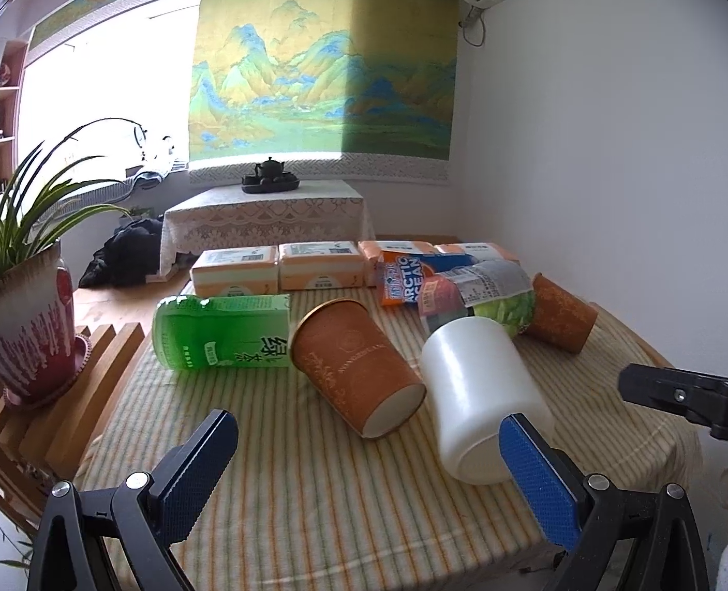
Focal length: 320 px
Find the distance between the point at (482, 74) and the camera.
A. 136.3 centimeters
B. 64.6 centimeters
=> A
Find the distance between the point at (626, 283) and the camera.
A. 73.0 centimeters
B. 45.8 centimeters
C. 18.0 centimeters
D. 28.7 centimeters
=> A
Find the distance between the white cup near (480, 395) and the camera.
A. 8.5 centimeters
B. 4.6 centimeters
C. 15.7 centimeters
=> C
Find the distance between the brown cup near (357, 367) and the camera.
A. 19.4 centimeters
B. 77.7 centimeters
C. 9.7 centimeters
D. 38.8 centimeters
=> A
